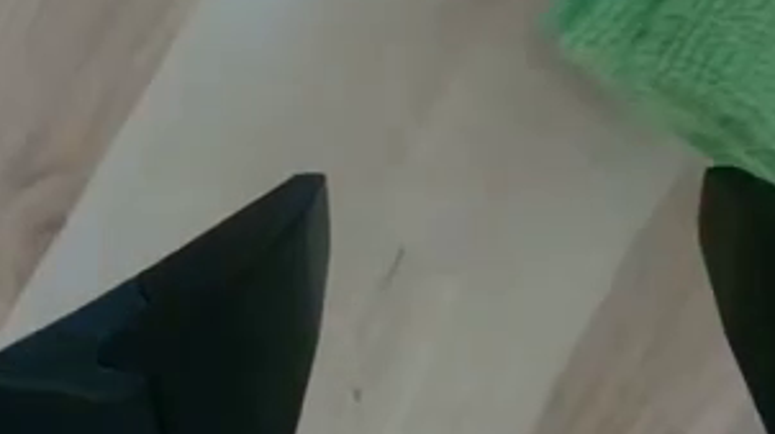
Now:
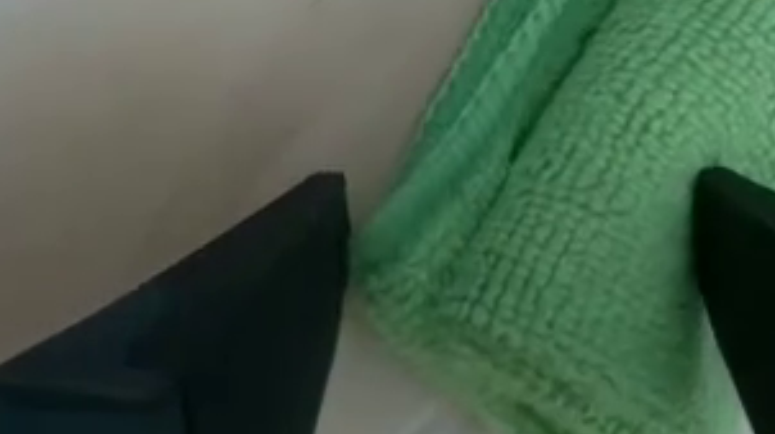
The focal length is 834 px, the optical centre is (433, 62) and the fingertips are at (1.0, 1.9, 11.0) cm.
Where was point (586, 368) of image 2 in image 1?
[745, 108]
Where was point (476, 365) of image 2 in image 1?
[657, 102]
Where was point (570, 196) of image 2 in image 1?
out of view
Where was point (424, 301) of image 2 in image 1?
[615, 53]
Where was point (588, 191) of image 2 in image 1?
out of view
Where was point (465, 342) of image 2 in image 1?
[648, 85]
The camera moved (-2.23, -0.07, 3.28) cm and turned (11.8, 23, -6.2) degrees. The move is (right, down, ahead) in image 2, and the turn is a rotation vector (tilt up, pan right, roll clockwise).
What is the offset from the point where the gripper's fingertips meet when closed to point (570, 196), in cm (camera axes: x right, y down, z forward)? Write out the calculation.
Same point in image 1: out of view, so can't triangulate
Depth by eye: about 10.3 cm
Right of the camera = (x - centre x) * depth / focal length = (570 - 433) * 10.3 / 834 = 1.7 cm
Down from the camera = (y - centre y) * depth / focal length = (196 - 62) * 10.3 / 834 = 1.7 cm
From the fingertips = (right, down, depth) - fingertips = (1.7, 1.7, 10.3) - (1.0, 1.9, 11.0) = (0.7, -0.2, -0.7) cm
Between the fingers? yes
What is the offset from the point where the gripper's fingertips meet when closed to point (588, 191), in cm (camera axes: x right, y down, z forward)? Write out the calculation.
Same point in image 1: out of view, so can't triangulate
Depth by eye: about 10.3 cm
Right of the camera = (x - centre x) * depth / focal length = (588 - 433) * 10.3 / 834 = 1.9 cm
Down from the camera = (y - centre y) * depth / focal length = (191 - 62) * 10.3 / 834 = 1.6 cm
From the fingertips = (right, down, depth) - fingertips = (1.9, 1.6, 10.3) - (1.0, 1.9, 11.0) = (0.9, -0.3, -0.7) cm
Between the fingers? yes
